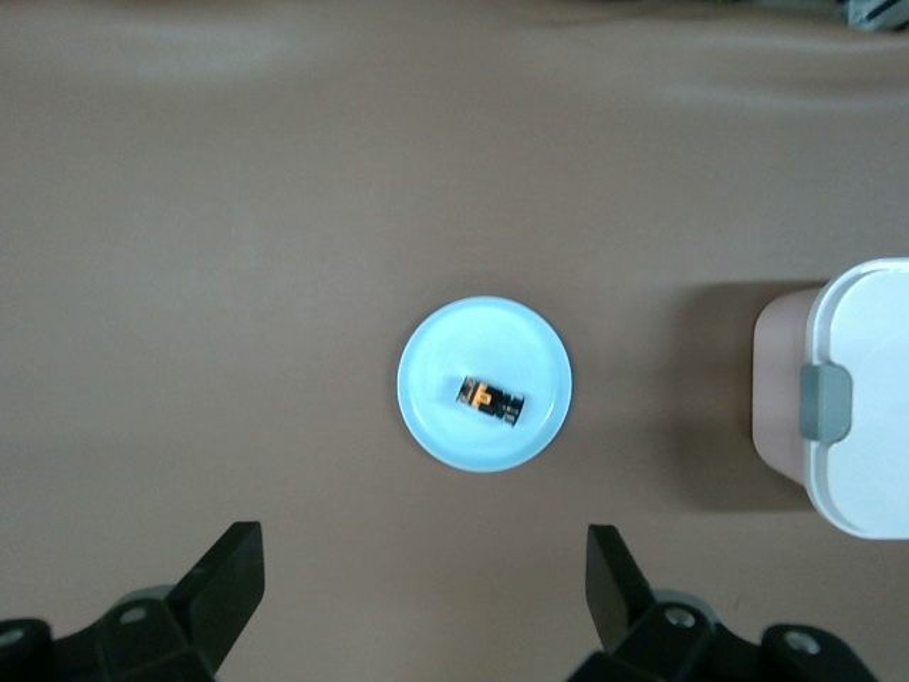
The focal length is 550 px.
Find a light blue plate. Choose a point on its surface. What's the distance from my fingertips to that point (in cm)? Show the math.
Where the fingertips would meet: pixel (424, 555), depth ≈ 16.4 cm
Light blue plate: pixel (490, 340), depth ≈ 59.8 cm
Forward = object depth - fingertip depth = 59.8 - 16.4 = 43.4 cm
Right of the fingertips ≈ 4.5 cm
Down from the fingertips ≈ -7.0 cm
Total distance = √(forward² + right² + down²) = √(43.4² + 4.5² + (-7.0)²) = 44.2 cm
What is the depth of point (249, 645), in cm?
61.5
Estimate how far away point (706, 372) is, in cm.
61.0
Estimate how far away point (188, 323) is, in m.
0.597
